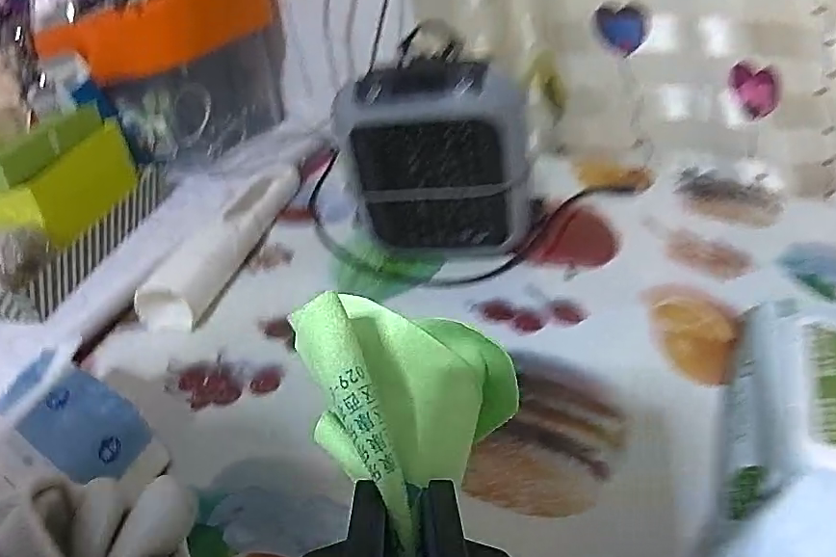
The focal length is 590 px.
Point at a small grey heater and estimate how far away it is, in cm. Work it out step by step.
Location: (429, 132)
Endpoints: (346, 160), (527, 153)
Size in pixels = sqrt((527 - 346)^2 + (160 - 153)^2) = 181 px
Real size: about 11.1 cm
Depth = focal length * real size / size in pixels = 590 * 11.1 / 181 = 36.2 cm
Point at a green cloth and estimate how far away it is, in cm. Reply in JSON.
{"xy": [418, 393], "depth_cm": 12.4}
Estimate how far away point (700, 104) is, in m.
0.425
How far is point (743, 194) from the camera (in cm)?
42.4
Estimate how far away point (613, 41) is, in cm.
42.5
